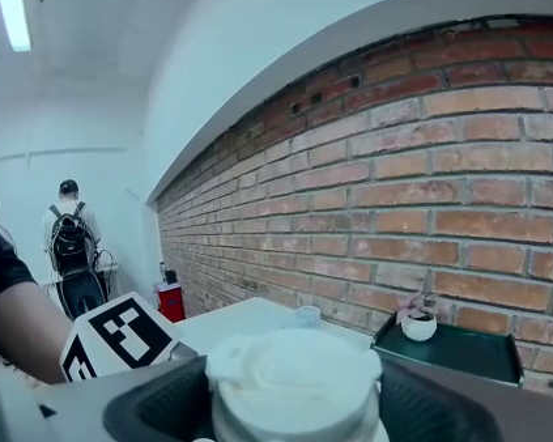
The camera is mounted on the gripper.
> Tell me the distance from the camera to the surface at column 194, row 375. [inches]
2.5 inches
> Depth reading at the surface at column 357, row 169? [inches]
16.9 inches
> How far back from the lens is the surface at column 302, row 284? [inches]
21.7 inches
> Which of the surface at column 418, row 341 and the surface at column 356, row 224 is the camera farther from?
the surface at column 356, row 224
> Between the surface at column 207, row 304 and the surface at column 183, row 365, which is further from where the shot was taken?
the surface at column 207, row 304
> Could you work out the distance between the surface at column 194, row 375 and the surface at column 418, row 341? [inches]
13.8 inches
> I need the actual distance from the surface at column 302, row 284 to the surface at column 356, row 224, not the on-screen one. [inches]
9.5 inches
